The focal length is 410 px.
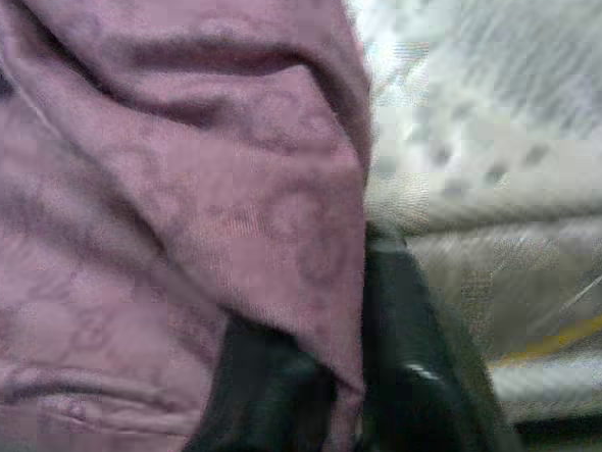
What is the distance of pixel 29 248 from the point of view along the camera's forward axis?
9.9 centimetres

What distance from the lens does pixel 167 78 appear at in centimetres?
8.1

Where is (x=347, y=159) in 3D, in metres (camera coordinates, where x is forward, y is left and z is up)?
(0.073, -0.008, 0.012)

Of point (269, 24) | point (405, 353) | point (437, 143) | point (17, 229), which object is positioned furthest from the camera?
point (437, 143)

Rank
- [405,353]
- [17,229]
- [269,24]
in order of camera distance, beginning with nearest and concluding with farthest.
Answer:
[405,353] → [269,24] → [17,229]

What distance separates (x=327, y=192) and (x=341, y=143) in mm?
13

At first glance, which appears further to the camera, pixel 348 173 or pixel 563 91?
pixel 563 91

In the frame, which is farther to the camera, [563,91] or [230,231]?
[563,91]

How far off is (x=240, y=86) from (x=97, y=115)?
28 mm

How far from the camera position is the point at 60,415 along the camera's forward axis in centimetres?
8.4

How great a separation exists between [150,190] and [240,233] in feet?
0.059

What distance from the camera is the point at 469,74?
0.160 metres

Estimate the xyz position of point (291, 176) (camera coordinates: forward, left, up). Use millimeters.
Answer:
(69, 2, 8)

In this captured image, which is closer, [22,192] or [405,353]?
[405,353]

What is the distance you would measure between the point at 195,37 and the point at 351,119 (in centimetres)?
3.4

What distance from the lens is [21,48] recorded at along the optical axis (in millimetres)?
85

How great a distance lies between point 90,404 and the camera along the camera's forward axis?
0.274ft

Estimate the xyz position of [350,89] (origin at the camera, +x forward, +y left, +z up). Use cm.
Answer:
(8.3, -1.0, 2.7)

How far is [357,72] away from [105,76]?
51 millimetres

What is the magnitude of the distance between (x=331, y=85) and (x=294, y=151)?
1.9cm

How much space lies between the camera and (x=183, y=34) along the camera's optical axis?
0.079 m

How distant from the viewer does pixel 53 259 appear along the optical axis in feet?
0.317

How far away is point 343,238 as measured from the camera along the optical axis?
65 millimetres
